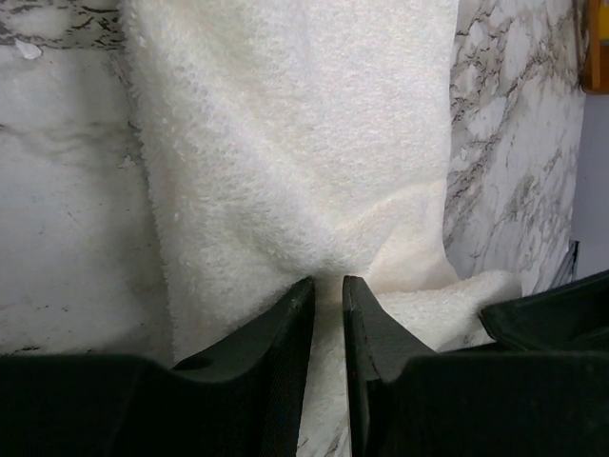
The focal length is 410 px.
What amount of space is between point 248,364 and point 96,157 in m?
0.058

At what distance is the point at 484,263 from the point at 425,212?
6.58 inches

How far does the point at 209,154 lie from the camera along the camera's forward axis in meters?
0.108

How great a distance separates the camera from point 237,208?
4.62 inches

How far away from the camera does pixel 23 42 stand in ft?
0.274

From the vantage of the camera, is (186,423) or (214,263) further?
(214,263)

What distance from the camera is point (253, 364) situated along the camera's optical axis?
0.235 ft

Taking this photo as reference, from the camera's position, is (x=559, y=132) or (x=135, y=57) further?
(x=559, y=132)

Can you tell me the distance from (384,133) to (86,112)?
10.4cm

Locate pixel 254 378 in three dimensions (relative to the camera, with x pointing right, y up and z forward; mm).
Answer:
(-7, -22, 62)

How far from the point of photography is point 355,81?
147mm

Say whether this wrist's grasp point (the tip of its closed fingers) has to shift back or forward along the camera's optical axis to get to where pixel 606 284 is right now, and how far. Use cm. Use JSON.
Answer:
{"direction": "forward", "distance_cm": 2.8}

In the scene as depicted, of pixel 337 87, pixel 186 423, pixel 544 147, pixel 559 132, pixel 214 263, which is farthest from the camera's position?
pixel 559 132

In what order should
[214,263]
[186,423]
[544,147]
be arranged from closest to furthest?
[186,423]
[214,263]
[544,147]

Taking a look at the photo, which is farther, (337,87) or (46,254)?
(337,87)

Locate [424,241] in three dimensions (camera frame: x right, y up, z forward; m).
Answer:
(0.058, -0.006, 0.193)

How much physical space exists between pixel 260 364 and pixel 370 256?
9.8 centimetres

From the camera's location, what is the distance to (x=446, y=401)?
30 millimetres

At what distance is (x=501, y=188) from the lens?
1.074 feet

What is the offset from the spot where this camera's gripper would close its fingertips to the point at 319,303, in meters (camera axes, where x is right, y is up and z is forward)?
(-0.002, -0.008, 0.007)

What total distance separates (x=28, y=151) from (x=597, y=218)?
810mm

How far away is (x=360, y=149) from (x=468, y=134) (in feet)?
0.459

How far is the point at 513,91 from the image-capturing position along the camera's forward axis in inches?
12.42

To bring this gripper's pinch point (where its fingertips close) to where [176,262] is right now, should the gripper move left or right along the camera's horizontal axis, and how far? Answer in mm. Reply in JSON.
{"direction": "left", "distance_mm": 42}

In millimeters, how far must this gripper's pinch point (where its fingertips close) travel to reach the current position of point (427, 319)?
51

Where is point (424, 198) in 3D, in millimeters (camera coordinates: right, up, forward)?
(56, 14, 187)

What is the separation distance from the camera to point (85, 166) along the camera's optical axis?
0.310 ft
